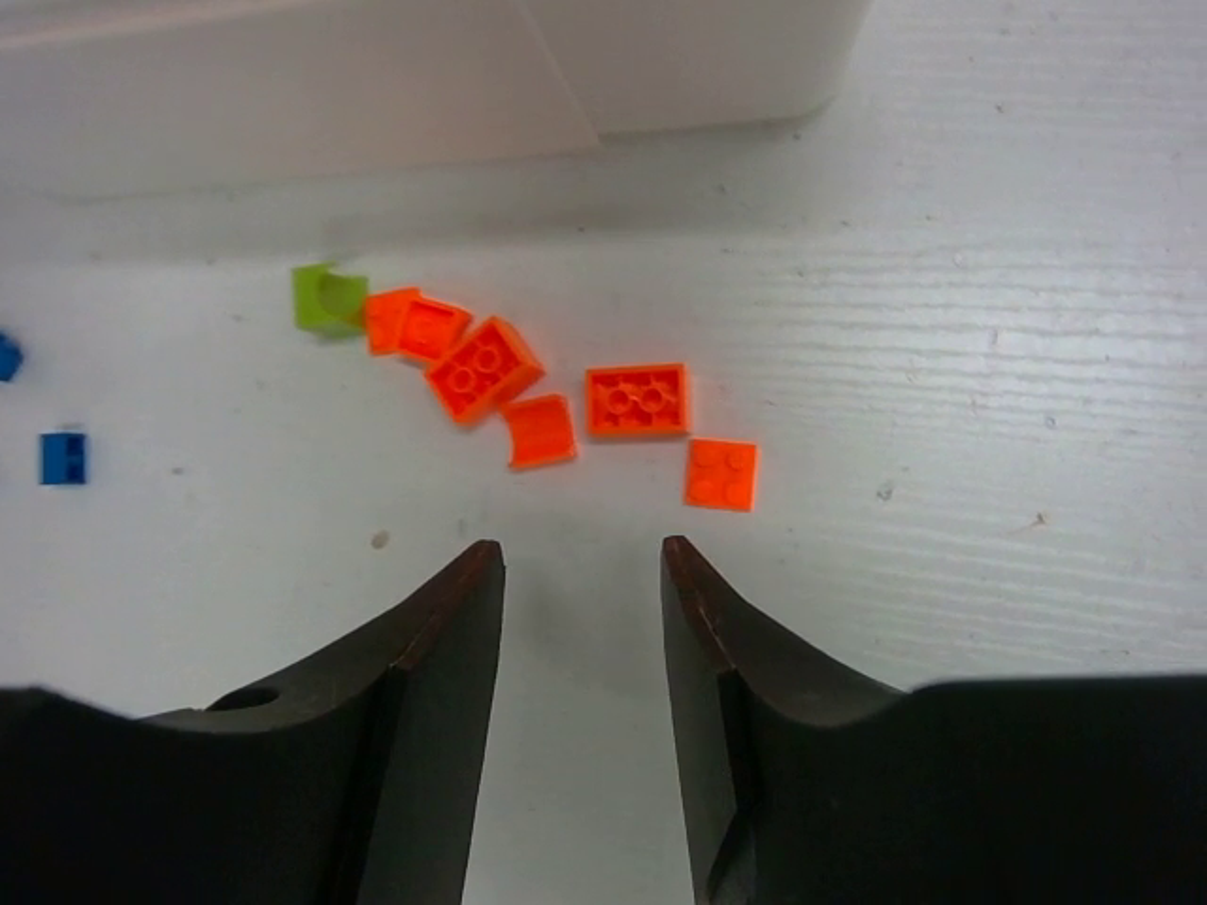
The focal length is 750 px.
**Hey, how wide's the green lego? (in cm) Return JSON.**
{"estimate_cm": 1.8}

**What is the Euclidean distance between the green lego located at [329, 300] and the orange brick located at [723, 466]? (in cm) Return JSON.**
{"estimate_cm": 11.1}

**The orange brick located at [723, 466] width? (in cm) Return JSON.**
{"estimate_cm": 1.6}

